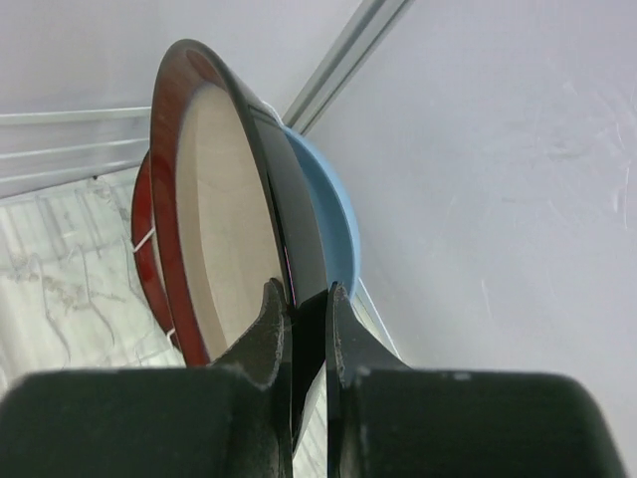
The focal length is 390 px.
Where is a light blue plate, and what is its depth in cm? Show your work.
Pixel: (330, 199)
Opposite edges: (311, 143), (354, 292)
Apparent size = √((354 - 311)² + (292 - 143)²) = 155 px
Physical size ≈ 12.0 cm
Distance from the camera = focal length · physical size / apparent size = 390 · 12.0 / 155 = 30.2 cm
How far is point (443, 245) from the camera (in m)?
0.442
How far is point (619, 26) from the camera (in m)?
0.275
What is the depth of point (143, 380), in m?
0.034
